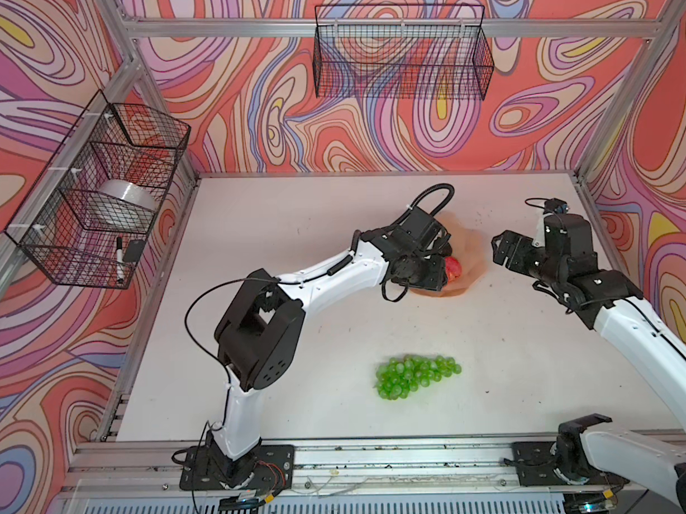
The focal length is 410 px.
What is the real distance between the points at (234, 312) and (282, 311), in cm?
7.8
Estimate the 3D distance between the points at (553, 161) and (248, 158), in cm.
93.9
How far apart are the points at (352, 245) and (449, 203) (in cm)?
25.6
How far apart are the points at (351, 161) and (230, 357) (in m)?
0.814
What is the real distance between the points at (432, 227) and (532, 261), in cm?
18.3
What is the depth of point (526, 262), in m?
0.732
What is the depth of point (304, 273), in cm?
54.9
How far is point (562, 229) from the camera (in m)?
0.616
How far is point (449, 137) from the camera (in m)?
1.194
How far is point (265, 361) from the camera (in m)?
0.486
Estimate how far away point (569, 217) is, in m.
0.644
